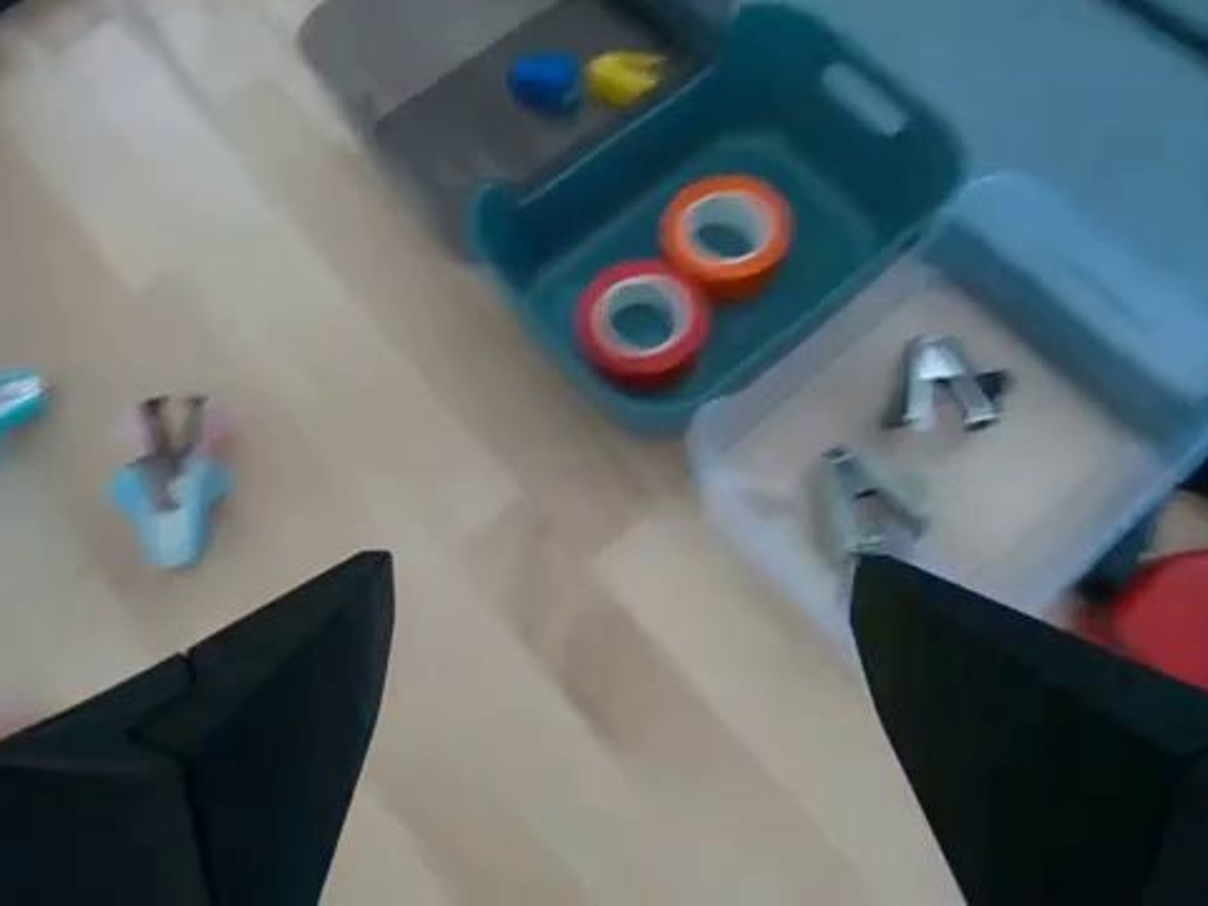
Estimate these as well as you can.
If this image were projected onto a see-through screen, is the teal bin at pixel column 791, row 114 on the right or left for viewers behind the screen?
Left.

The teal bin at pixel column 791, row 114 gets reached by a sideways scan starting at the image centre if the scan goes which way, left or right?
Right.

